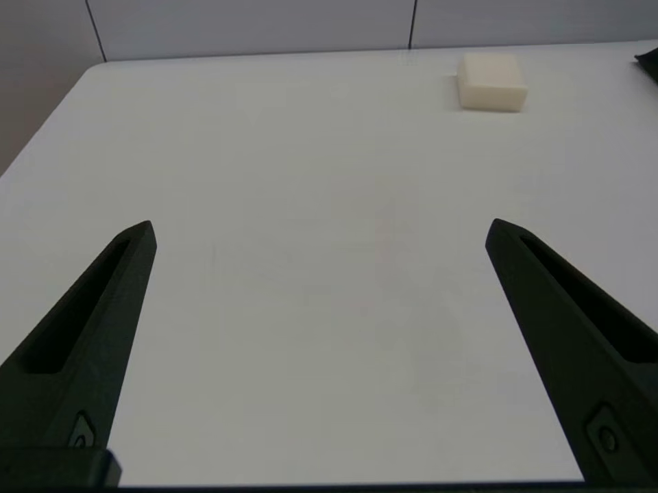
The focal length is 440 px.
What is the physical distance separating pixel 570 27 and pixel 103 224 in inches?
23.64

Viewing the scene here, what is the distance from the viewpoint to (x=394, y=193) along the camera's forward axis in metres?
0.367

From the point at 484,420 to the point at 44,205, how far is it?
0.365 metres

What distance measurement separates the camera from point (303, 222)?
0.341 metres

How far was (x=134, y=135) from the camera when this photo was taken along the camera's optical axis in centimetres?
43.4

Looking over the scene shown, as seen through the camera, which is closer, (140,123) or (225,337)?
(225,337)

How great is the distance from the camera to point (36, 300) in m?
0.282

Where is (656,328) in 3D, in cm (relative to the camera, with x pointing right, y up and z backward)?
(19.3, -4.9, -27.6)

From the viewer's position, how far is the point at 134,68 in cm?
55.3

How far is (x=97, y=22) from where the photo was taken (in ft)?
1.758

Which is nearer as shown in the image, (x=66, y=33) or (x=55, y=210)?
(x=55, y=210)

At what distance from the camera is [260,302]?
0.933ft

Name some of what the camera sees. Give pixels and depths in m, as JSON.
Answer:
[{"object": "cream rectangular block", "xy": [491, 82], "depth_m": 0.453}]

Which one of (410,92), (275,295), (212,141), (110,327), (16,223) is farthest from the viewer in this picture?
(410,92)

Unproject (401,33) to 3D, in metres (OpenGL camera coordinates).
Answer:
(0.091, 0.272, -0.574)

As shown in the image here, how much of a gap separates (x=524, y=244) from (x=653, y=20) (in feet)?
2.160

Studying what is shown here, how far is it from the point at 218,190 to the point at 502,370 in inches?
9.95

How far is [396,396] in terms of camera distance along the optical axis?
0.240 metres
